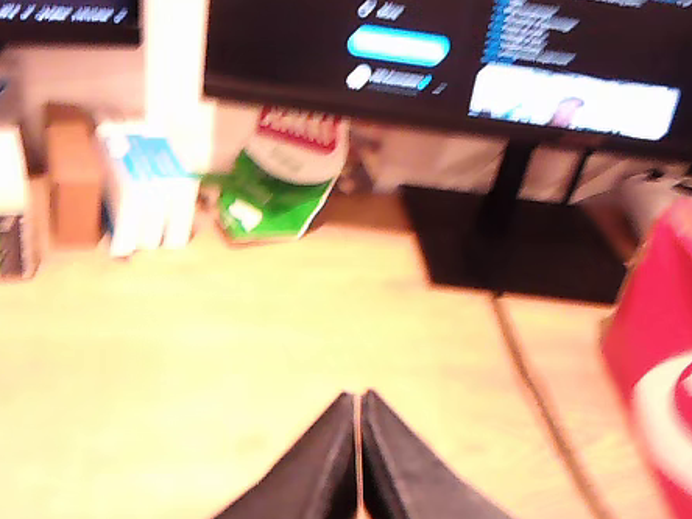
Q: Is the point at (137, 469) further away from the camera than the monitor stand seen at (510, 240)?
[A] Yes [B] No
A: [B] No
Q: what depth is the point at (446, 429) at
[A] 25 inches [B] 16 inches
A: [B] 16 inches
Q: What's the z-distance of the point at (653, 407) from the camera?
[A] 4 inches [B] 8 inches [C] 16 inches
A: [C] 16 inches
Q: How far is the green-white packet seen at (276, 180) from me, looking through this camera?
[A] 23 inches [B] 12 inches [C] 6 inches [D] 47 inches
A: [A] 23 inches
